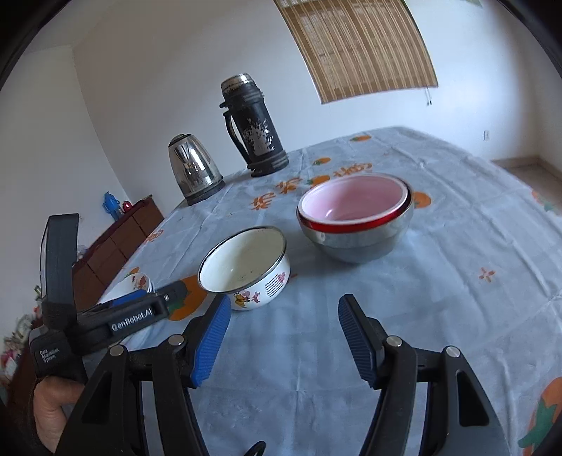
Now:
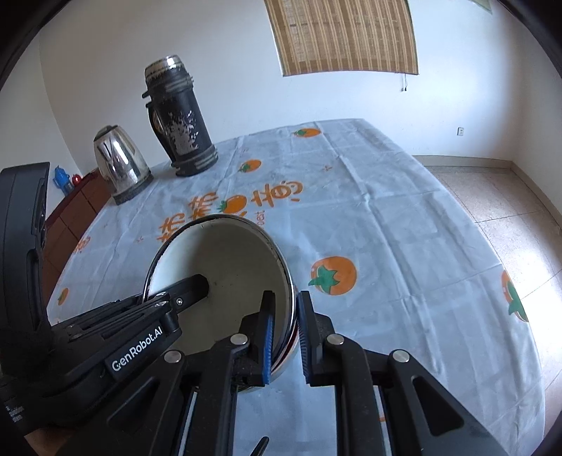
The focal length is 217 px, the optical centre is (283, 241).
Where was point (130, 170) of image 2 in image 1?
[204, 176]
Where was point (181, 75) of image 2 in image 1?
[255, 89]
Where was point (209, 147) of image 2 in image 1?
[281, 151]
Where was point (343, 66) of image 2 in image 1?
[373, 89]
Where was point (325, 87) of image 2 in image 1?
[361, 110]
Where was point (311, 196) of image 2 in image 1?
[380, 168]
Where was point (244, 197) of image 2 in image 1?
[326, 175]
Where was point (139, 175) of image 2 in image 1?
[213, 178]
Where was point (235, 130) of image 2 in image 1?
hidden
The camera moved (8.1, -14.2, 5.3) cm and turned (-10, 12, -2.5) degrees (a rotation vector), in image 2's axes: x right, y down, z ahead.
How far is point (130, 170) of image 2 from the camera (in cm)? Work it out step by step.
Match in image 1: (204, 176)
Lens distortion: too large to triangulate
Estimated depth ~ 51.5 cm
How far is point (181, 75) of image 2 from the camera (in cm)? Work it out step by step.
Match in image 1: (255, 89)
Lens distortion: too large to triangulate
Estimated depth ~ 35.3 cm
